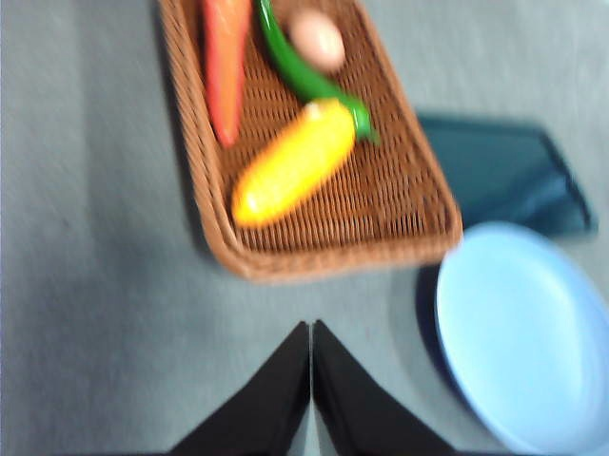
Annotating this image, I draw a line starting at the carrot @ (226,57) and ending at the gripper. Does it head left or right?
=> right
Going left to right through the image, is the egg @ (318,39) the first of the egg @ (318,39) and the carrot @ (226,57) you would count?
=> no
